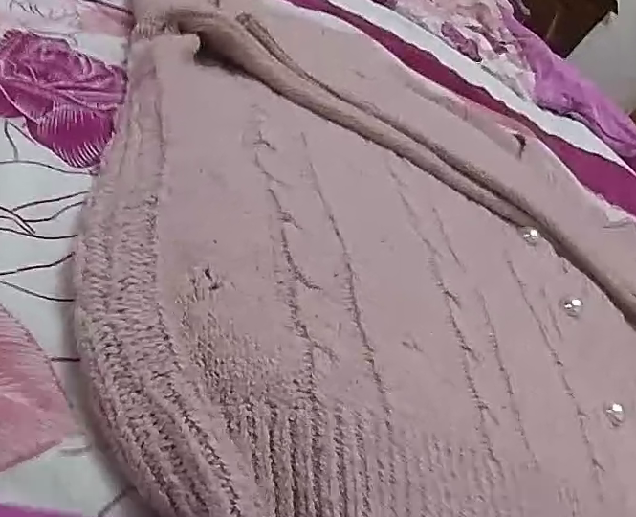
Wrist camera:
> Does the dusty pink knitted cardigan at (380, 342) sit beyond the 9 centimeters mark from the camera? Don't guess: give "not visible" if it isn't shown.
Yes
